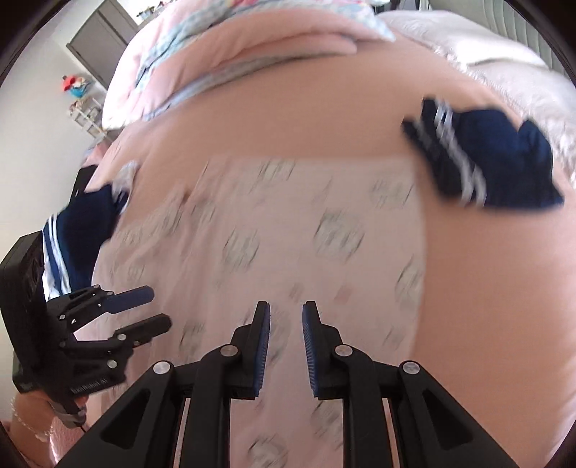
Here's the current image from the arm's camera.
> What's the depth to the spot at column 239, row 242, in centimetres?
23.0 cm
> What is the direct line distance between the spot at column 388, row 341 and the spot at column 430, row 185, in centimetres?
14.9 cm
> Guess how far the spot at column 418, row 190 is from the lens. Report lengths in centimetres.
17.9 cm
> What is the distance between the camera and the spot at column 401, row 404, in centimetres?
4.9 cm
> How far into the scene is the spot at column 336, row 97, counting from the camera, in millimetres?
281 mm
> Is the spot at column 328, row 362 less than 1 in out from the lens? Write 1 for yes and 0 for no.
0
